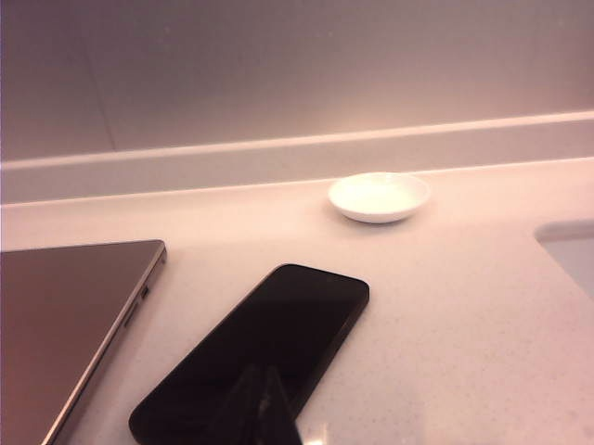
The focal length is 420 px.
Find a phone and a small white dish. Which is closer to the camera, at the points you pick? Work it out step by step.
Phone: at (290, 326), depth ≈ 27.5 cm
Small white dish: at (382, 197), depth ≈ 45.1 cm
Compare the depths: 27.5 < 45.1
Answer: phone
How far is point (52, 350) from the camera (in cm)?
25.8
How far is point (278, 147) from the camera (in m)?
0.508
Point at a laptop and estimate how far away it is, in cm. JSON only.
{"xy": [71, 298], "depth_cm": 30.7}
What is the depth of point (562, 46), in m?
0.469
